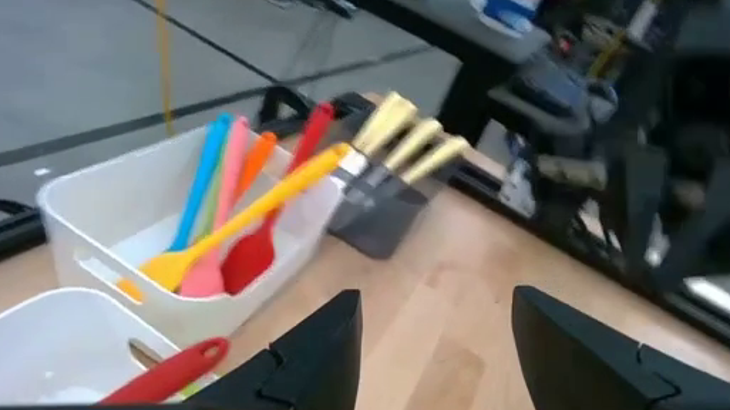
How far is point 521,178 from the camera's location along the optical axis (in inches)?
28.82

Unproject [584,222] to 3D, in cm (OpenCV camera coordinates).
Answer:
(31.9, 2.6, 65.2)

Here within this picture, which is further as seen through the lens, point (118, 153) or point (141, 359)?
point (118, 153)

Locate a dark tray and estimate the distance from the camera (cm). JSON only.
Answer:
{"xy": [380, 221], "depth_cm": 47.2}

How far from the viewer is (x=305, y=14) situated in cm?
423.0

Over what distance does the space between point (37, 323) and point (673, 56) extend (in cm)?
35.3

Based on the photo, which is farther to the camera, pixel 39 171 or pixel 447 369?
pixel 39 171

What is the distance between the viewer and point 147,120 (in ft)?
6.954

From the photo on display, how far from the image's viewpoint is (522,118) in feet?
3.024

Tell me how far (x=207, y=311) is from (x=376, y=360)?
159 millimetres

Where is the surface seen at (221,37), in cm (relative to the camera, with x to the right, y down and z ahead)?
(-95.1, -111.1, 315.8)

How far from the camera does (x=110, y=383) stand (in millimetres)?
280

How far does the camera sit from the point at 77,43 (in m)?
2.463

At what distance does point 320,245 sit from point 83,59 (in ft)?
7.955

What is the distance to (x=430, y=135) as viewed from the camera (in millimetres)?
588

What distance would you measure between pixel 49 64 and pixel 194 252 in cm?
240.3

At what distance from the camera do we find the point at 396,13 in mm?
976

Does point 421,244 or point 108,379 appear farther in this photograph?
point 421,244
